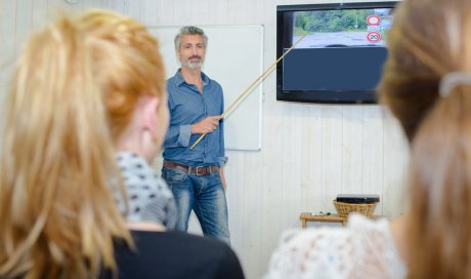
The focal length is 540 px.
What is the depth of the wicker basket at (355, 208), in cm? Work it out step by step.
Edge pixels: (332, 202), (376, 205)
True span: about 30.7 cm
Span in the image = sqrt((376 - 332)^2 + (205 - 202)^2) = 44 px
Distance from the camera = focal length * true span / span in the image = 540 * 30.7 / 44 = 376.8 cm
